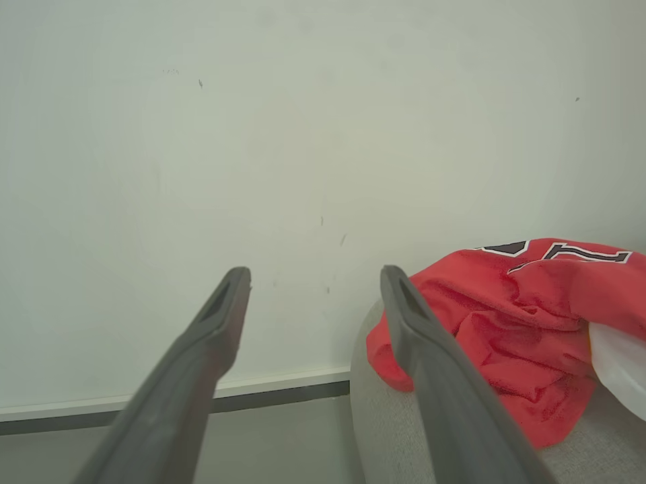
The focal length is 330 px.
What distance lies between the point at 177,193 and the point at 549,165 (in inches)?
22.54

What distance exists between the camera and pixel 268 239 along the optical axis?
0.522m

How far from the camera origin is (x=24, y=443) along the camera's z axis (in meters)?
0.578

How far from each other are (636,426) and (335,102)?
45.1 cm

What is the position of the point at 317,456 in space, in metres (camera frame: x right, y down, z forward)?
(-0.008, 0.368, 0.535)

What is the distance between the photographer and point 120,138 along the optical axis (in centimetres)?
45.3

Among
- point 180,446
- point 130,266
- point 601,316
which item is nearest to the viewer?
point 180,446

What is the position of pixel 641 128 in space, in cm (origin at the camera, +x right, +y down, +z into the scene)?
(50.7, -18.3, 50.5)

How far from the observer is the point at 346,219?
1.710 feet

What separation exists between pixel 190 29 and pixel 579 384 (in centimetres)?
53.8

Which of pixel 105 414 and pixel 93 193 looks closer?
pixel 93 193

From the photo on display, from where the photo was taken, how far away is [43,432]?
23.48 inches

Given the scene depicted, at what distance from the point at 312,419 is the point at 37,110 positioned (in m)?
0.642

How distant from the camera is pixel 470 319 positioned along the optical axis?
260 millimetres

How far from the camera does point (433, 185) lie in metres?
0.515

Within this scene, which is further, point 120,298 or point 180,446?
point 120,298

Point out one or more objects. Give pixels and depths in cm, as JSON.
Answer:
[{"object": "pale wall", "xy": [165, 168], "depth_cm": 47.2}]

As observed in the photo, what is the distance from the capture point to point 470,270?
0.299m
